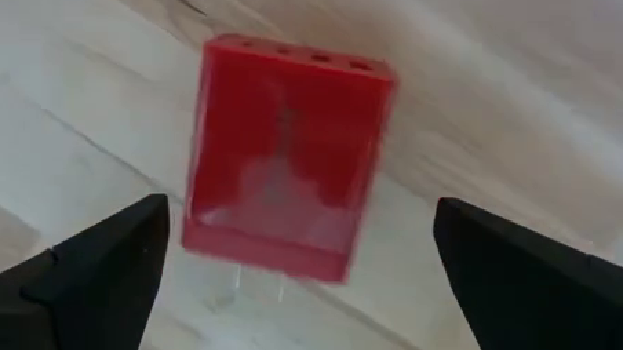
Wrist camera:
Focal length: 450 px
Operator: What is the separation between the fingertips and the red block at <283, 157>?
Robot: 0.016 meters from the fingertips.
